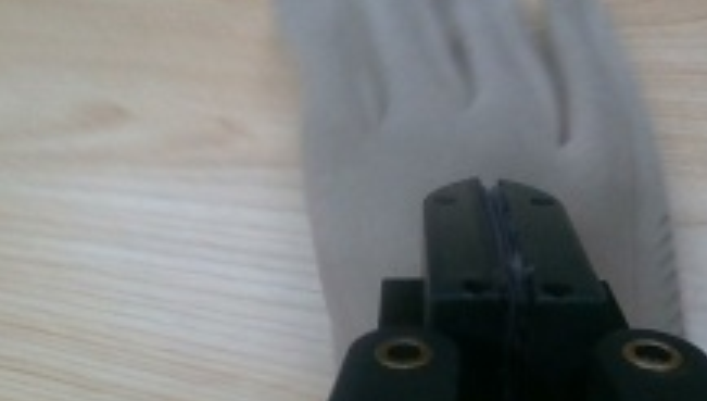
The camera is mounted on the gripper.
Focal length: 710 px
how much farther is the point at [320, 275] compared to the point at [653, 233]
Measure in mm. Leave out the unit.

23

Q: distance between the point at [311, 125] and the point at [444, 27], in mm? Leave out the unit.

48

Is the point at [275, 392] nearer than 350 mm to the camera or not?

yes

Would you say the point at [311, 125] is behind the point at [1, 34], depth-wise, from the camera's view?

no

